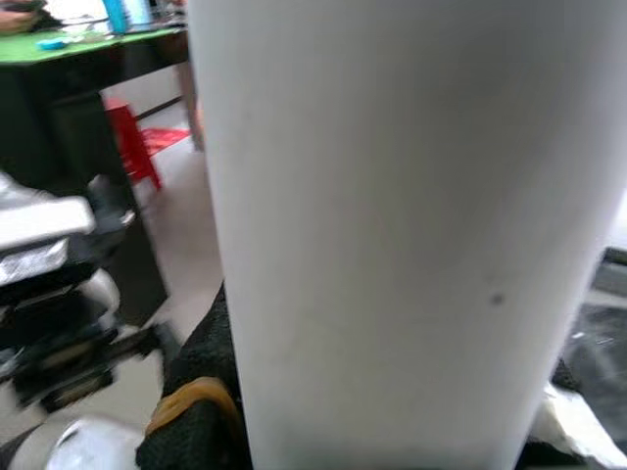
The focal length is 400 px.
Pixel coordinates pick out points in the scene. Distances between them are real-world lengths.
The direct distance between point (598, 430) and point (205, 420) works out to 6.3 cm.
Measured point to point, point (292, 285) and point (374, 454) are 3.2 cm apart.
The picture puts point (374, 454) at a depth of 6.2 cm.
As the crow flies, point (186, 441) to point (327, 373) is 2.8 cm.
